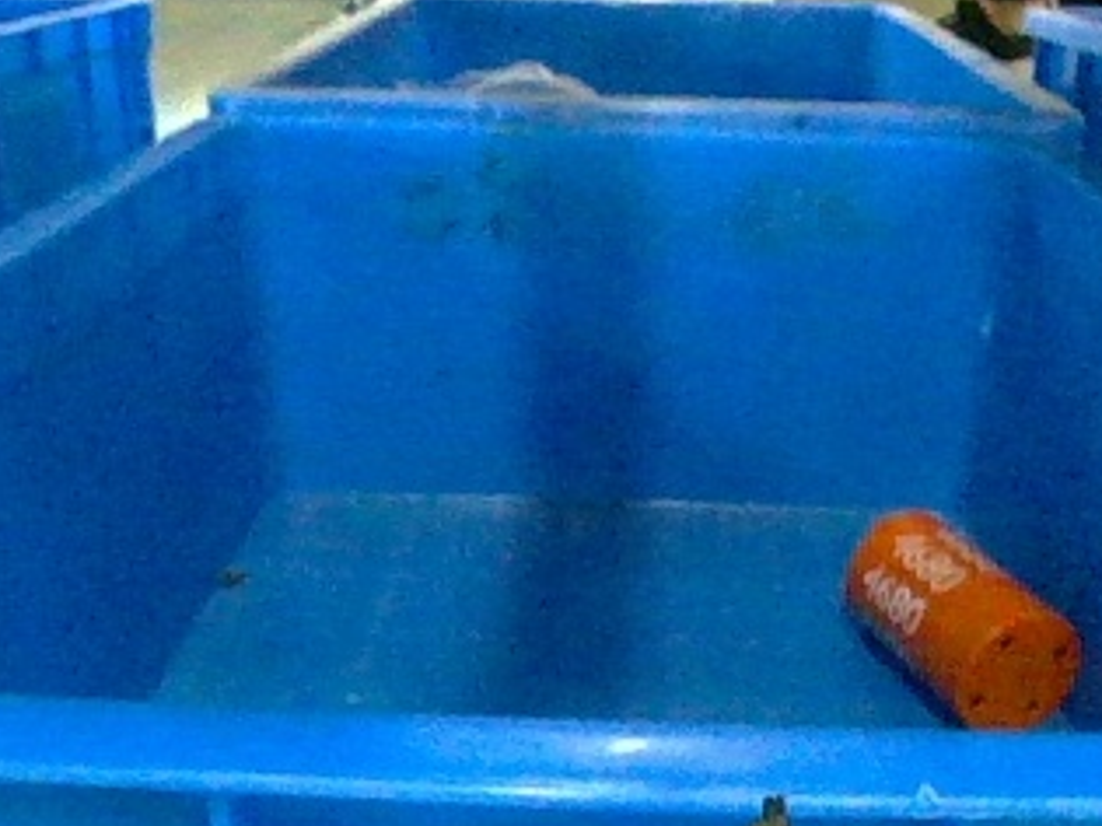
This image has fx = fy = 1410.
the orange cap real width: 1.8 inches
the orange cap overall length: 3.4 inches
